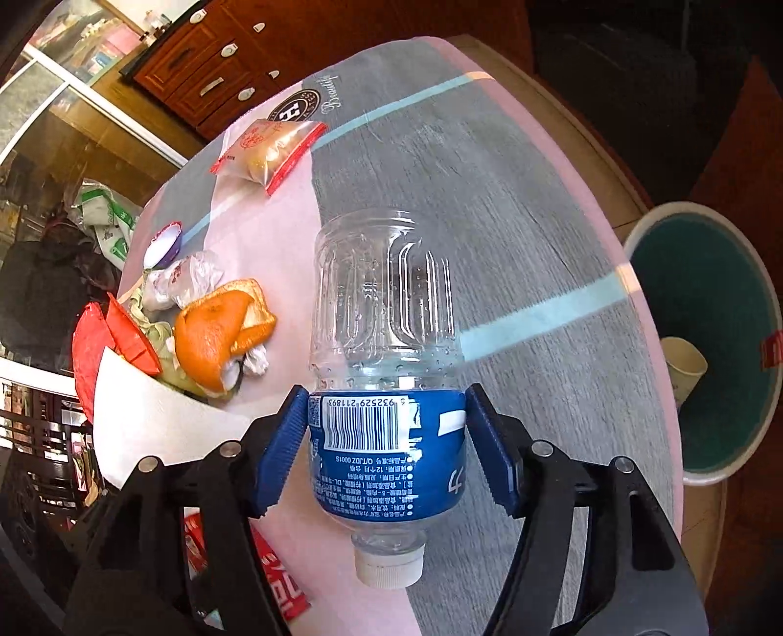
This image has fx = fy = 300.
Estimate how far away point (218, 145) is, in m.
0.313
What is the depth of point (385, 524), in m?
0.076
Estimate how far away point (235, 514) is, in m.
0.048
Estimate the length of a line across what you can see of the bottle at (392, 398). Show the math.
Real span ≈ 5.1 cm
Endpoints: (310, 398), (464, 398)
Span in pixels = 464 - 310 = 154 px
